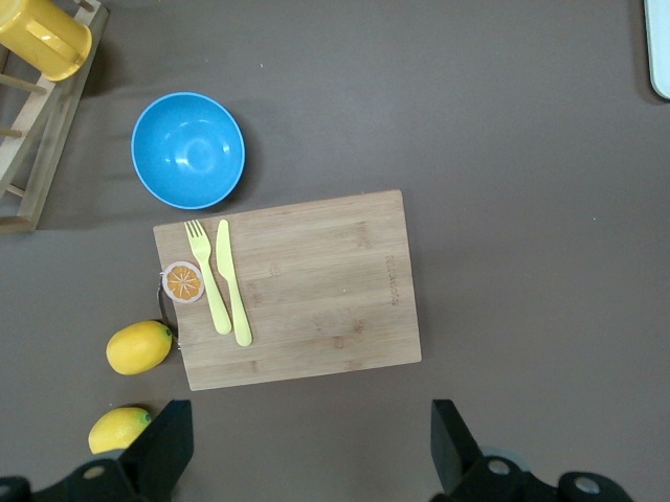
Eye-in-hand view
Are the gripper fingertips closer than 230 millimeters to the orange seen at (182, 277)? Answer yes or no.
No
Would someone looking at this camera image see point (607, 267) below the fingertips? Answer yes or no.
No
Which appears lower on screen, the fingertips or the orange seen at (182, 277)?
The fingertips
